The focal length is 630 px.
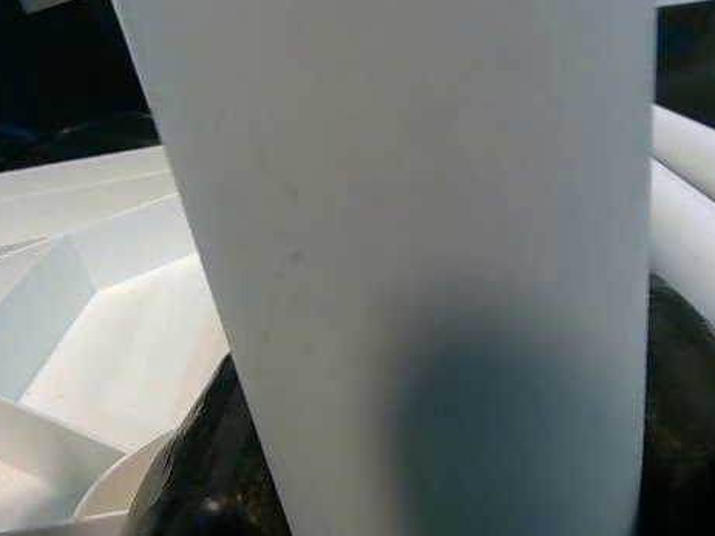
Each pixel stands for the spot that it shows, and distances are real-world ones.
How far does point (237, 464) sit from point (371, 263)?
2.3cm

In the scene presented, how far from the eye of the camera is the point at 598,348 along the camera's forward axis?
0.053 meters

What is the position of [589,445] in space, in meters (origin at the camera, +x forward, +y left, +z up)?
(0.054, -0.020, -0.015)

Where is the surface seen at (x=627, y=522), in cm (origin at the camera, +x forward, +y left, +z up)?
(5.9, -2.5, -2.4)

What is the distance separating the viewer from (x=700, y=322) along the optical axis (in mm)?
64

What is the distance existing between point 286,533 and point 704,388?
42mm

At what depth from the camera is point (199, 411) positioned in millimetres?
67

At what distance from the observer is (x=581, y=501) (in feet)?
0.181

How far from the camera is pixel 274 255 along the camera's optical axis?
0.177 ft

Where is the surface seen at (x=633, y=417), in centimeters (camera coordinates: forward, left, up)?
(5.6, -2.5, -1.4)

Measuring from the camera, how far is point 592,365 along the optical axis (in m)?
0.053

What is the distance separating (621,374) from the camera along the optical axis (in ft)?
0.178

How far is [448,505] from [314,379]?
0.052 ft

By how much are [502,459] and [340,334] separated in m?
0.017

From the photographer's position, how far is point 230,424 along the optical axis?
63 millimetres

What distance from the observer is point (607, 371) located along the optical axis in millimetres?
54

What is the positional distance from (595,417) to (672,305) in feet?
0.068

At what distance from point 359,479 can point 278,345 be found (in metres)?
0.014
